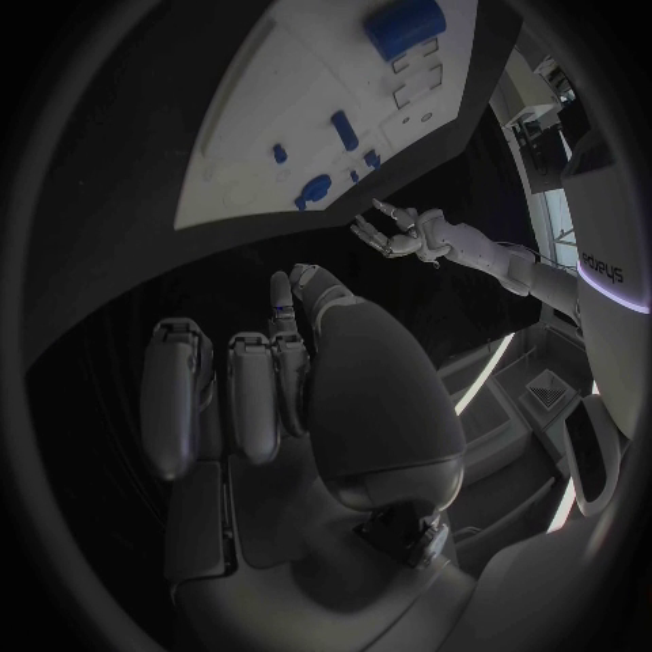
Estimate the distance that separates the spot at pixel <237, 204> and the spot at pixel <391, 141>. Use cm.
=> Going straight from the spot at pixel <237, 204> to the spot at pixel <391, 141> covers 28.2 cm.
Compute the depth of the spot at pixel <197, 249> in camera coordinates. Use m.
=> Relative to the camera, the spot at pixel <197, 249> sits at a depth of 0.262 m.
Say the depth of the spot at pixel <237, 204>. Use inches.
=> The range from the camera to the spot at pixel <237, 204> is 8.8 in.
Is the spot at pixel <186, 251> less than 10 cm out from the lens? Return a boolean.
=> False
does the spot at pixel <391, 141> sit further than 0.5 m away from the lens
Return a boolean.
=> False
